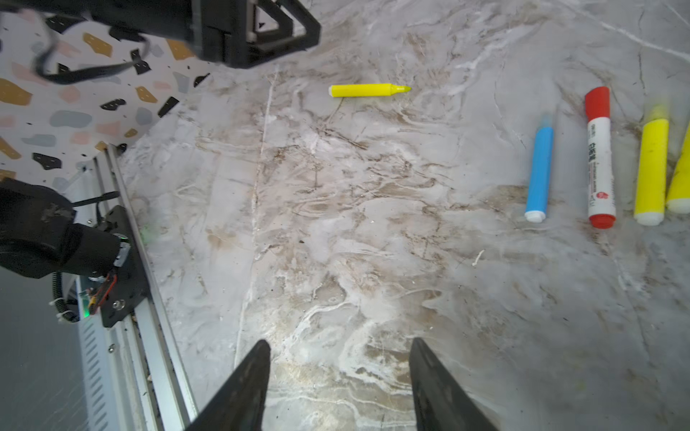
gripper-frame in-plane gripper move to the yellow pen at [358, 90]: 32mm right, 78mm up
forward reach from the gripper tips to the blue pen at [537, 196]: 144mm
fingertip-to-blue pen at [537, 196] lateral offset: 187mm right
the yellow pen at [358, 90] forward offset from fingertips along the tool axis: 335mm
